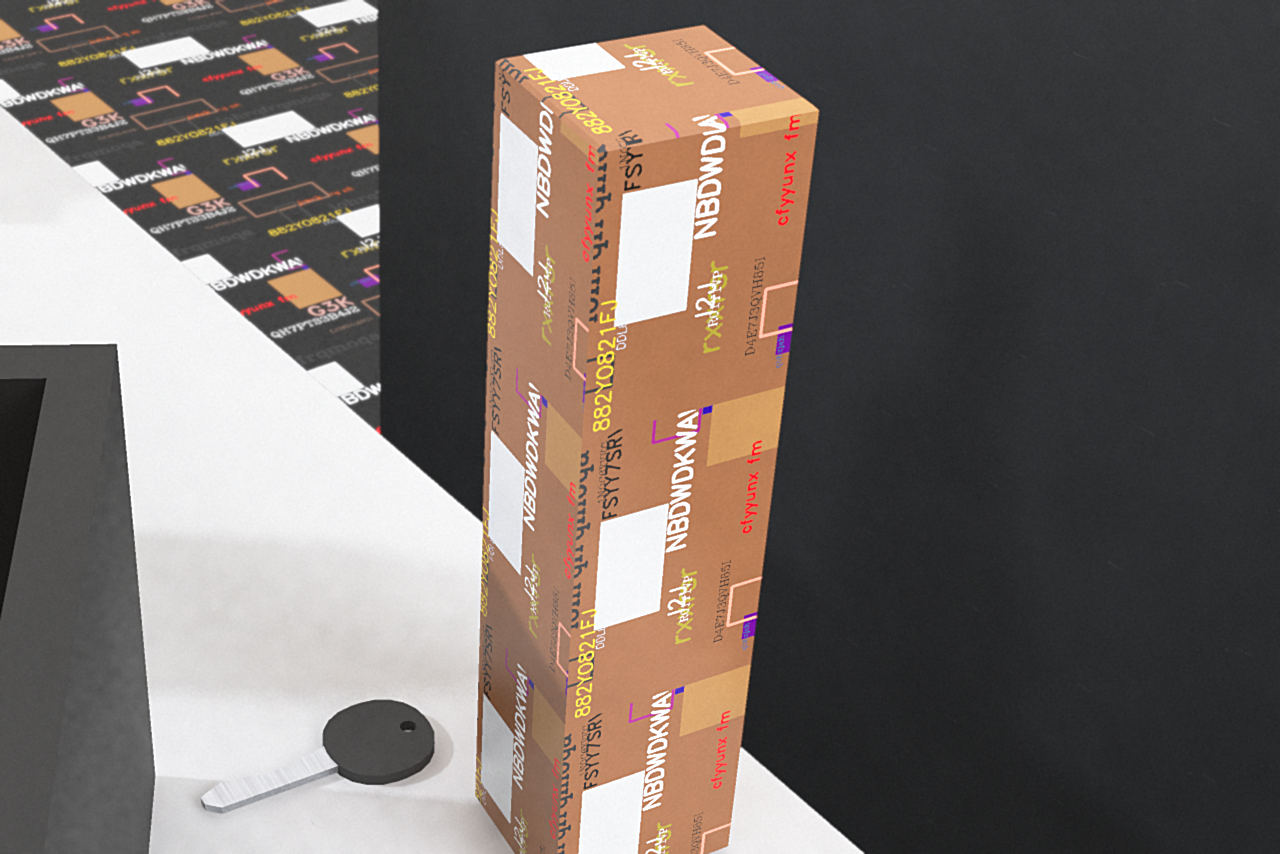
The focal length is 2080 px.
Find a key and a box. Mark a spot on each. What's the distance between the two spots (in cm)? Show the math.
Key: at (345, 751), depth ≈ 49.7 cm
Box: at (631, 433), depth ≈ 39.7 cm
Gap in the image plane ≈ 10.3 cm
Depth gap = 49.7 − 39.7 = 10.0 cm
Distance = √(gap in the image plane² + depth gap²) = √(10.3² + 10.0²) = 14.4 cm
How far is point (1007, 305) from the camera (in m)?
0.83
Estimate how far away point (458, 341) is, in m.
1.19
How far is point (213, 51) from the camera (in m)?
2.34
